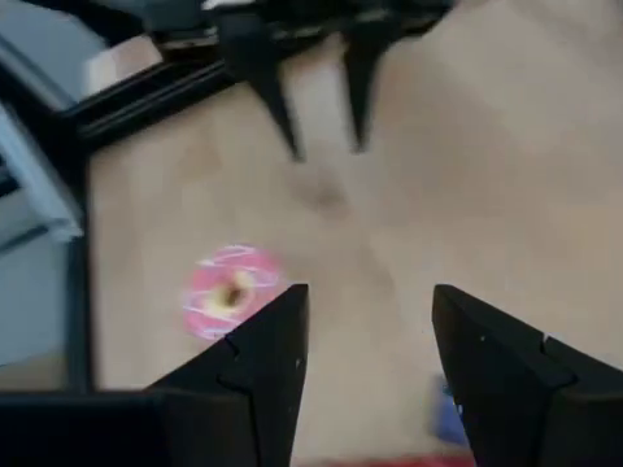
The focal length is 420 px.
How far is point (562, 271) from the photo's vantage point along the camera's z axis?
0.850ft

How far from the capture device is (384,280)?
0.29 m

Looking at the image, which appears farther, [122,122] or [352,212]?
[122,122]

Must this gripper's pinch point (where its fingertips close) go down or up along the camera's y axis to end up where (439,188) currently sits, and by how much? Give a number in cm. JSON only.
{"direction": "up", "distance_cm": 5.2}

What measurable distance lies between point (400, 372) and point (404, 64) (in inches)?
11.08

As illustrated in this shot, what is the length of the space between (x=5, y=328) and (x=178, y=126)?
245 mm

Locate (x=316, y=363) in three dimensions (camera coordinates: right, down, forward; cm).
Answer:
(0.3, 8.7, 28.2)

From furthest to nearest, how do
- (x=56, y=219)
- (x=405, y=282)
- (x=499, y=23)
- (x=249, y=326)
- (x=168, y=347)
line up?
(x=56, y=219) → (x=499, y=23) → (x=168, y=347) → (x=405, y=282) → (x=249, y=326)

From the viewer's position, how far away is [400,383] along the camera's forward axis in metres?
0.26

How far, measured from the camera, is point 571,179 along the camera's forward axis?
28.6 cm

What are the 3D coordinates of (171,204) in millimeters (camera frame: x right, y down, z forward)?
(-128, -27, 398)

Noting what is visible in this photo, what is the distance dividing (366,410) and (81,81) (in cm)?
51.5

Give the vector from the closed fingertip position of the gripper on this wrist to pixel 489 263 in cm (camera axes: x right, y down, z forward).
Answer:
(10.3, 0.3, 16.8)

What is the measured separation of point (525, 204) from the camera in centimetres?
28.9

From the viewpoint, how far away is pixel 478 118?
336mm

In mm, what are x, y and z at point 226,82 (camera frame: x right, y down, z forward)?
(-90, -161, 454)

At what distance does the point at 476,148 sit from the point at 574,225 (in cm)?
9.3

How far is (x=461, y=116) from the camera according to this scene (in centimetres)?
34.3

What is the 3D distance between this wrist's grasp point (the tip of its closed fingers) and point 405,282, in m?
0.19

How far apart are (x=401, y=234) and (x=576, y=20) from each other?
10.09 inches

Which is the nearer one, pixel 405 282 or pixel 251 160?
pixel 405 282

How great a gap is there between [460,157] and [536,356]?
28.2 centimetres

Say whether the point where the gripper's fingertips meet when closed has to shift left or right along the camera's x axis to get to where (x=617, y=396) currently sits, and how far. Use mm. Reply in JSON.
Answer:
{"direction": "right", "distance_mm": 19}

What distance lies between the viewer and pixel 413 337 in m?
0.27

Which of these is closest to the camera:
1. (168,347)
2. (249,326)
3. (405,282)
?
(249,326)

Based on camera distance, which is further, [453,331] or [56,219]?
[56,219]

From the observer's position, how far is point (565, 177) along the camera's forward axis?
289 millimetres
